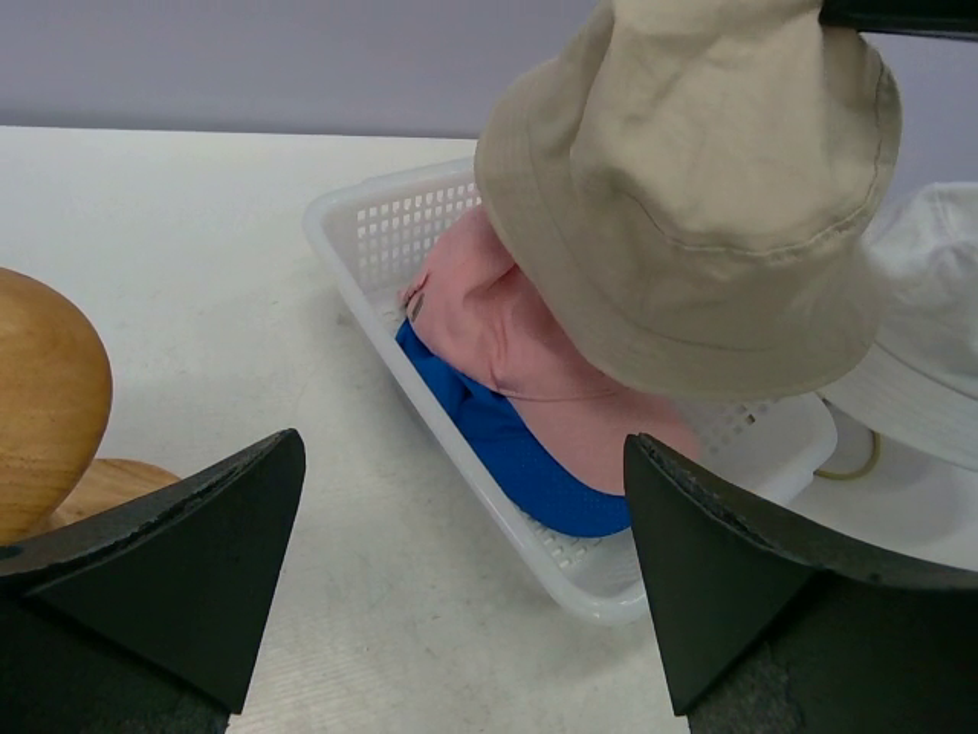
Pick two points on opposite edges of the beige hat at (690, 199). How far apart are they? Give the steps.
Physical size ≈ 20.0 cm
Edge pixels: (483, 199), (880, 199)
Apparent size = 880 - 483 = 397 px
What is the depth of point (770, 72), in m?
0.247
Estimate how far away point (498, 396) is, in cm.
43.1
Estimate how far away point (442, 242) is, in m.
0.466
